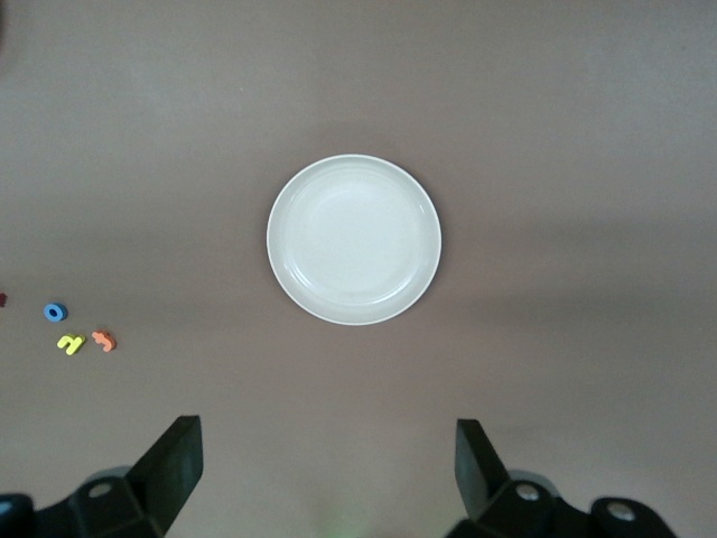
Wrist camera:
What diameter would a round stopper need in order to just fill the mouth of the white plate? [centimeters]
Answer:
18.8 centimetres
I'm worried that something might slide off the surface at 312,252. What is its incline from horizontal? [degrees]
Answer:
2°
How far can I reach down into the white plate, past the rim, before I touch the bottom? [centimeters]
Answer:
1.9 centimetres
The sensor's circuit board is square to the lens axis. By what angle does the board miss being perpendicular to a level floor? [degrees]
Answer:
73°
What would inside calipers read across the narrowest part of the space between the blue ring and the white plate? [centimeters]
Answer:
29.8 centimetres
